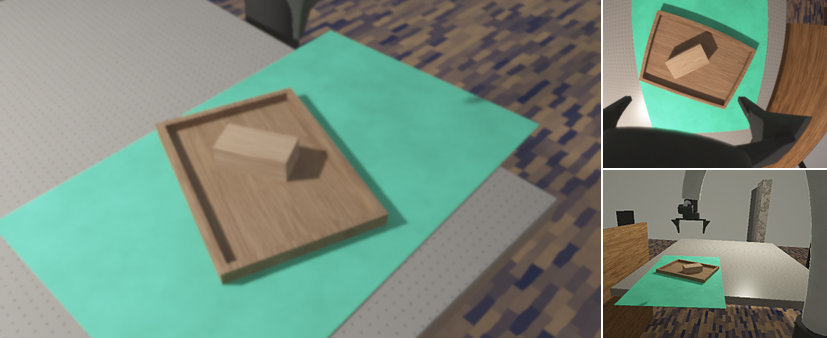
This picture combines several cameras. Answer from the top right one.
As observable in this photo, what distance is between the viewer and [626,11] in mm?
162

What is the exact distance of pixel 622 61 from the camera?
0.207 m

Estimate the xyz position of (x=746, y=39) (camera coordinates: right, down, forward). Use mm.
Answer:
(69, -93, 231)

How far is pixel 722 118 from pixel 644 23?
0.299 m

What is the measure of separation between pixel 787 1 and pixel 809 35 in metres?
0.920

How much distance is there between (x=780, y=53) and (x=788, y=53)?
16.10 inches

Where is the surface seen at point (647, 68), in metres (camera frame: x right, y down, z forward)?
(-0.146, -0.033, 0.222)

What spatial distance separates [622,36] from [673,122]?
0.255 metres

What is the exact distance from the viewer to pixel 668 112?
281mm

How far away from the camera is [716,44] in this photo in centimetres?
22.5

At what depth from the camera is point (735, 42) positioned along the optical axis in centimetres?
21.8

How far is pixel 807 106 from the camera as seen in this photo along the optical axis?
0.427 m

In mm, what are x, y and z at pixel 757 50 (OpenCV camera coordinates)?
(97, -74, 245)

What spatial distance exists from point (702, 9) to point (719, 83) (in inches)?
6.28

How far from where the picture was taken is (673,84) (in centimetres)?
24.7

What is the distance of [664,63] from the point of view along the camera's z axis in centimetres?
22.4

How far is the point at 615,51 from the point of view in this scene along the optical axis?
19.4 centimetres
